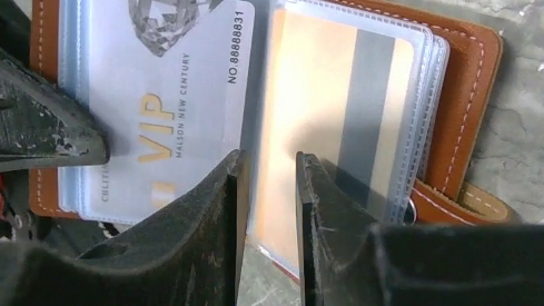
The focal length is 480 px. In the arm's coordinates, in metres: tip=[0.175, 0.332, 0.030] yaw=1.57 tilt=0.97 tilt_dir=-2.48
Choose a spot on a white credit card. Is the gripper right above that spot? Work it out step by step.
White credit card: at (168, 40)
Where the gripper would land: (287, 160)
Error right in the picture ≈ -0.028 m
Error up in the picture ≈ 0.038 m
Picture right, in the arm's axes = (cos(yaw), sin(yaw)) = (cos(1.57), sin(1.57)) = (0.001, 1.000)
Picture up, in the arm's axes = (-sin(yaw), cos(yaw)) = (-1.000, 0.001)
Move = error right · picture right + error up · picture up = -0.028 · (0.001, 1.000) + 0.038 · (-1.000, 0.001) = (-0.038, -0.028) m
Goal = tip + move = (0.175, 0.332) + (-0.038, -0.028) = (0.137, 0.304) m
Distance to move = √((-0.038)² + (-0.028)²) = 0.047 m
Lined up (within 0.02 m)? 0.047 ≥ 0.02, so no
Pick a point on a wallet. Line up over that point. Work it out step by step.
Wallet: at (446, 201)
Where the gripper would land: (287, 160)
Error right in the picture ≈ 0.051 m
Error up in the picture ≈ -0.002 m
Picture right, in the arm's axes = (cos(yaw), sin(yaw)) = (cos(1.57), sin(1.57)) = (0.001, 1.000)
Picture up, in the arm's axes = (-sin(yaw), cos(yaw)) = (-1.000, 0.001)
Move = error right · picture right + error up · picture up = 0.051 · (0.001, 1.000) + (-0.002) · (-1.000, 0.001) = (0.002, 0.051) m
Goal = tip + move = (0.175, 0.332) + (0.002, 0.051) = (0.177, 0.383) m
Distance to move = √(0.002² + 0.051²) = 0.051 m
Already lined up (within 0.02 m)? 0.051 ≥ 0.02, so no
